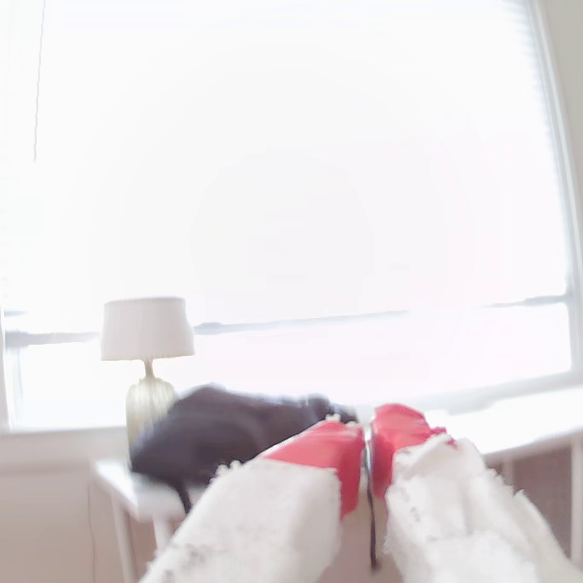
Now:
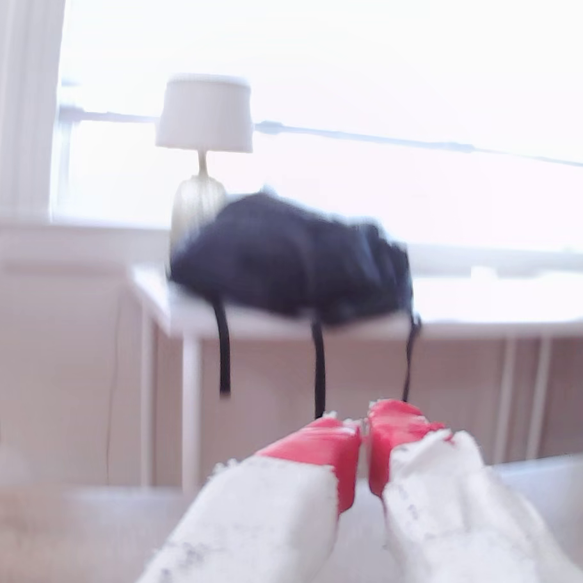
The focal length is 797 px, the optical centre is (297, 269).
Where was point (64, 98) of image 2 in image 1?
[8, 326]
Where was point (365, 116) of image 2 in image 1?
[294, 291]
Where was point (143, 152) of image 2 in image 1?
[90, 363]
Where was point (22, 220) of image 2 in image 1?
out of view
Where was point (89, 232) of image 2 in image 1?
[50, 444]
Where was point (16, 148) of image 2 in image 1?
out of view
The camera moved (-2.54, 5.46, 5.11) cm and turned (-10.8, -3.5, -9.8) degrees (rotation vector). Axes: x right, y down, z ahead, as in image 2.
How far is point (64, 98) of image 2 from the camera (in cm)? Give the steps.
In image 1: (8, 326)
Lens distortion: too large to triangulate
Depth ≈ 143.3 cm
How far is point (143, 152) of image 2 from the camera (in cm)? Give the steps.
In image 1: (90, 363)
Lens distortion: too large to triangulate
Depth ≈ 148.6 cm
